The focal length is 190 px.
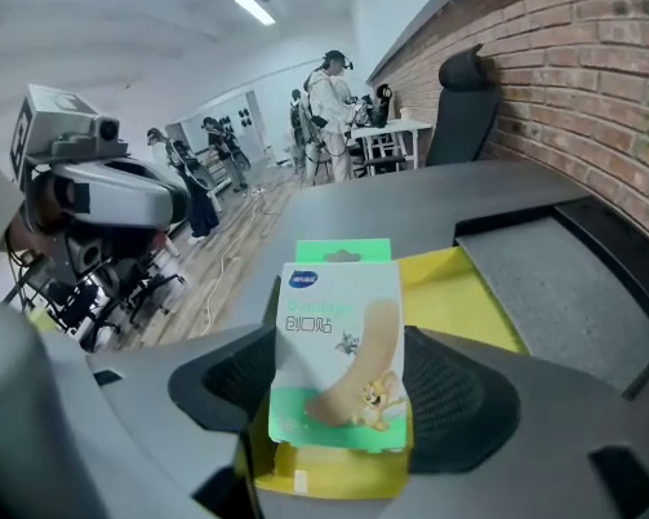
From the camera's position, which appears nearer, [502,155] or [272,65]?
[502,155]

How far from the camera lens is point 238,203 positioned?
3146mm

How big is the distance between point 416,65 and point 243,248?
2.29 metres

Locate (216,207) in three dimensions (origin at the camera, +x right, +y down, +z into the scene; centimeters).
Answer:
(-182.0, -82.3, 297.1)

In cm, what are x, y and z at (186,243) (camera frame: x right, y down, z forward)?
(-196.7, -18.0, 249.1)

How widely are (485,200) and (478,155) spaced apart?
396mm

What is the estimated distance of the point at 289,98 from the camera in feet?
11.27

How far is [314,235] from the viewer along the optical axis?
0.38 meters

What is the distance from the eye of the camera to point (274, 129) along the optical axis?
398.0cm

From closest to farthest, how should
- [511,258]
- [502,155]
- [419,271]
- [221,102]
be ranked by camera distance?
[511,258] < [419,271] < [502,155] < [221,102]

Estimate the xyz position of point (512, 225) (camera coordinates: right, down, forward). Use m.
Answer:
(0.222, -0.034, 0.167)

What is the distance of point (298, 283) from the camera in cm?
10.3

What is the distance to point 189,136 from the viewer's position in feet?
16.92

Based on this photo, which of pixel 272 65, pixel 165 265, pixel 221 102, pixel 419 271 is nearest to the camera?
pixel 419 271

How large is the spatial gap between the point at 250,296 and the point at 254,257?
1571 millimetres

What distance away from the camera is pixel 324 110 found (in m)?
1.41

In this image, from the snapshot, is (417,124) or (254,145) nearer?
(417,124)

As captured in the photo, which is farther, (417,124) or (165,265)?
(165,265)

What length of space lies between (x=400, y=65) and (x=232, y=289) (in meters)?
2.57

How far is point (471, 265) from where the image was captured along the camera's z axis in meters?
0.20

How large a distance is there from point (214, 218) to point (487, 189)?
9.941ft

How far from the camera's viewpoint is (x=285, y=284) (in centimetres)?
10.4

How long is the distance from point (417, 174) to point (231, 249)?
77.98 inches
